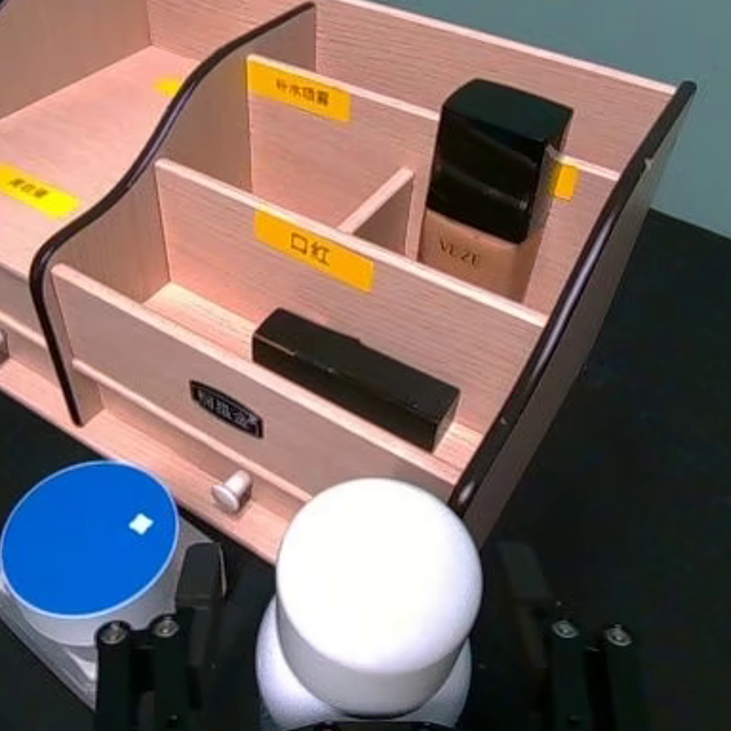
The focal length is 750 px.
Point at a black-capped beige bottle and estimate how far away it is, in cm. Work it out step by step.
Pixel: (482, 229)
Endpoints: (432, 172), (550, 200)
Size in pixels = √((550 − 432)² + (200 − 172)²) = 121 px
Real size ≈ 4.1 cm
Distance = focal length × real size ÷ size in pixels = 750 × 4.1 ÷ 121 = 25.4 cm
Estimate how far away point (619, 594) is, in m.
0.276
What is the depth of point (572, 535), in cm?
29.4
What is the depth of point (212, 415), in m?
0.258
